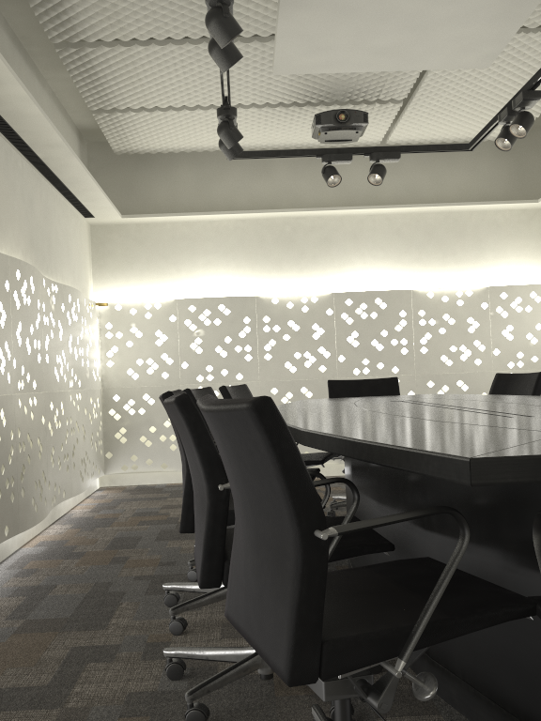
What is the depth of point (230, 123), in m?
3.908
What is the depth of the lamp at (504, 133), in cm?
418.8
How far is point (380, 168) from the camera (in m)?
4.809
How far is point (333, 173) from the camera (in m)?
4.787
